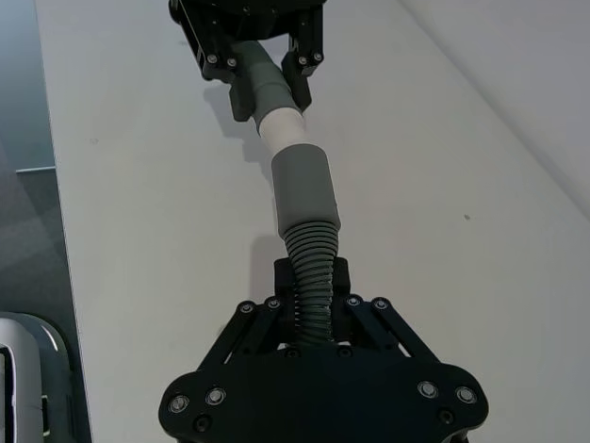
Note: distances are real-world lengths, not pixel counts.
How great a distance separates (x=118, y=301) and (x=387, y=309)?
170 mm

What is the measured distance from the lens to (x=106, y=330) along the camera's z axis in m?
0.218

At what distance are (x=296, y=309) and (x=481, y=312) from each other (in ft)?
0.602

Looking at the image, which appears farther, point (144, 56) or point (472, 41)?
point (472, 41)

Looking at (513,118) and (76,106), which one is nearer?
(76,106)

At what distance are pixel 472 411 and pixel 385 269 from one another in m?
0.180

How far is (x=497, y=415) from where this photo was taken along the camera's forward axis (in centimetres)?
23.5

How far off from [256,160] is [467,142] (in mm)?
214

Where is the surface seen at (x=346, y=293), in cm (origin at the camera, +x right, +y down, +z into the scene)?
(2.1, 3.0, 15.5)

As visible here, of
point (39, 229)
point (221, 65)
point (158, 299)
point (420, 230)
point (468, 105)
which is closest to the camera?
point (221, 65)

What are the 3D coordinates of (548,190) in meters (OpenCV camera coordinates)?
(0.243, -0.029, 0.351)

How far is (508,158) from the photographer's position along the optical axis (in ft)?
1.194

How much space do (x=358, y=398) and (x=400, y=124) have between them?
309 millimetres

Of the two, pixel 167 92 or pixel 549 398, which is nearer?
pixel 549 398

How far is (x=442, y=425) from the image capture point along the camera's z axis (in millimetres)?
93

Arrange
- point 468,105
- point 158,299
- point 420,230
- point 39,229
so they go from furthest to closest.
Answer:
point 39,229
point 468,105
point 420,230
point 158,299

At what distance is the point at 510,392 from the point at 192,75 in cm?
36.1

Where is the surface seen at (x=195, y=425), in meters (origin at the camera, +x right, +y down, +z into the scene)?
(-0.026, 0.053, 0.095)

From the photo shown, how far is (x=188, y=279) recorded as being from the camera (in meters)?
0.249

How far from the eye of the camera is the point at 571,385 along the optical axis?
255 millimetres

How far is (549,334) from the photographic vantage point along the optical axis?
0.272 meters

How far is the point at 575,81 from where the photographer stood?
1.203 ft

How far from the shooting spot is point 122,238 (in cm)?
25.5
